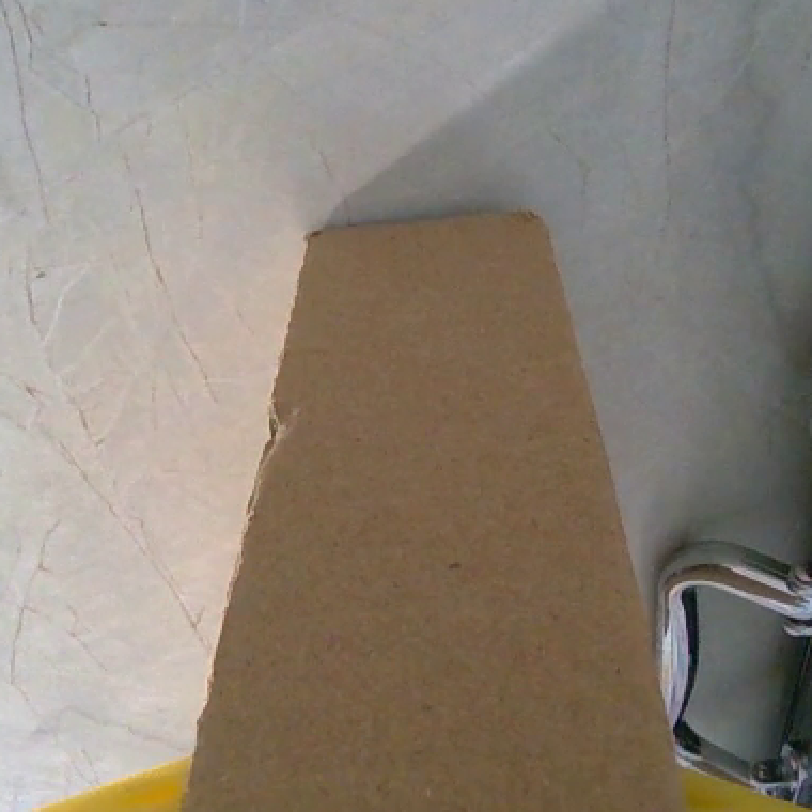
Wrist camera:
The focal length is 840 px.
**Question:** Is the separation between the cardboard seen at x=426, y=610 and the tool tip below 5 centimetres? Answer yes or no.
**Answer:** Yes.

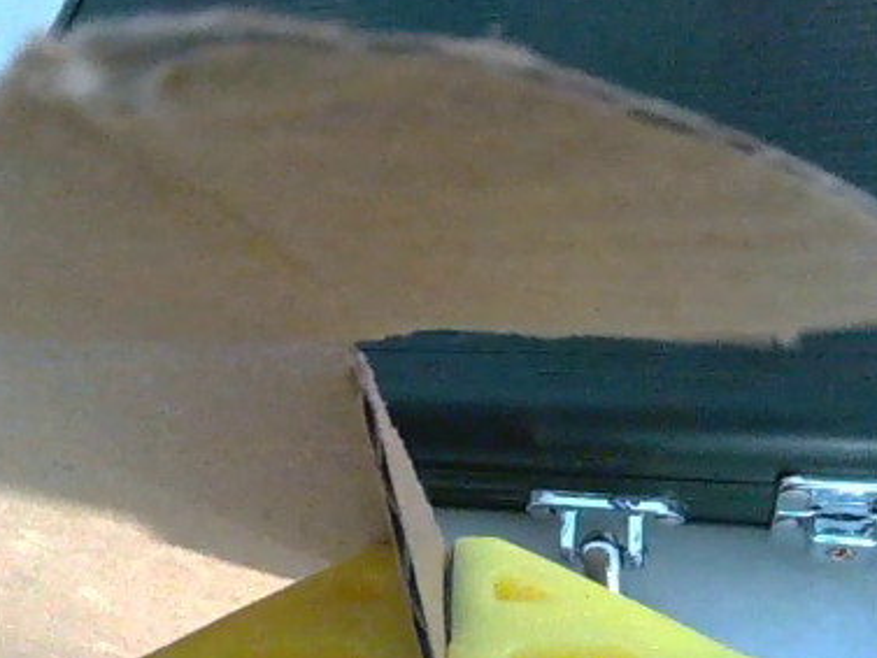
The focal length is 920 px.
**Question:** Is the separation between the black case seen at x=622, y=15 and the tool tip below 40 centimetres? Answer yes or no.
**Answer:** Yes.

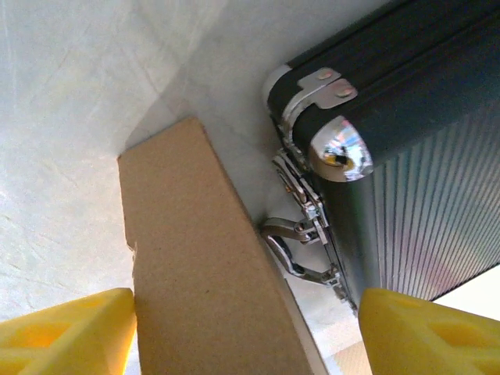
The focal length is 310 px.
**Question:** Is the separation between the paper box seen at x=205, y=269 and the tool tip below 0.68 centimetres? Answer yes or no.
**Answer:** No.

